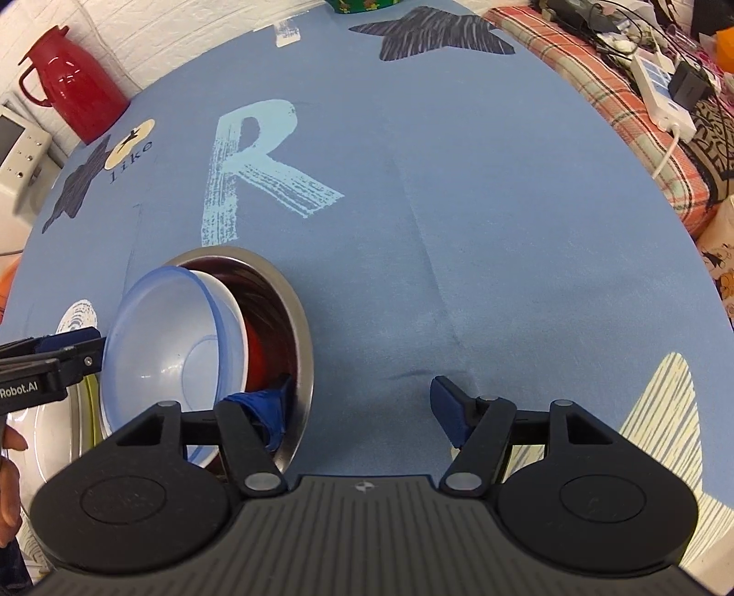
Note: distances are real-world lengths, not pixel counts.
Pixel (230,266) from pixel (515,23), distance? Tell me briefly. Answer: Roughly 28.6 in in a straight line.
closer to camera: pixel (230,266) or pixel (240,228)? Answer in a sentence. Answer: Pixel (230,266) is the nearer one.
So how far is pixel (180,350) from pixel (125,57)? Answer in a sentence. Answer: It comes to 29.6 in.
